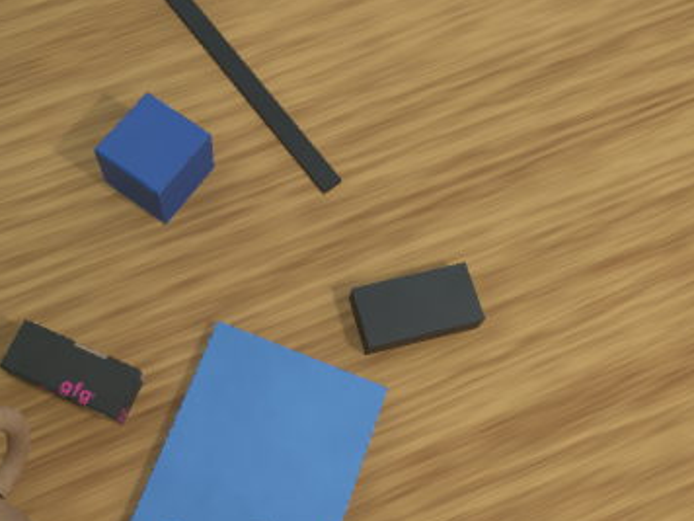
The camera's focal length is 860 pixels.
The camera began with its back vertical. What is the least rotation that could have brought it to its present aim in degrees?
70 degrees
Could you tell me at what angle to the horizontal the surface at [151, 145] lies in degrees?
0 degrees
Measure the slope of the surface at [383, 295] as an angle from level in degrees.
0 degrees
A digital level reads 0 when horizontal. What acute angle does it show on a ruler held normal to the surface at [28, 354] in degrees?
90 degrees
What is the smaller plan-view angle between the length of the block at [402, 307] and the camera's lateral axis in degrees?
16 degrees
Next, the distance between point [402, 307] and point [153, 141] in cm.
15.2 cm
